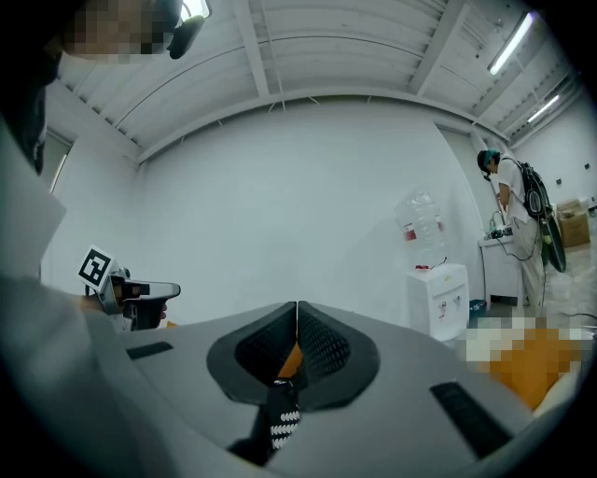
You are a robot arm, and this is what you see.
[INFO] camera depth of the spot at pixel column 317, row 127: 1189 millimeters.
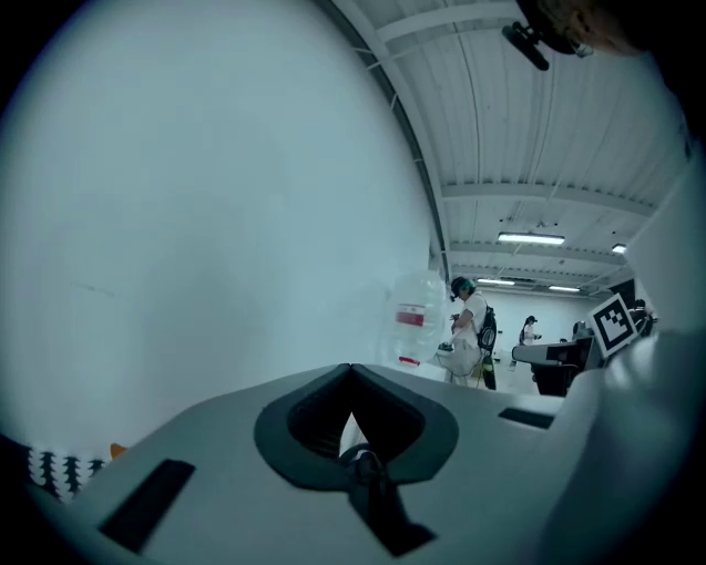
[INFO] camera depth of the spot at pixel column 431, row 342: 758 millimeters.
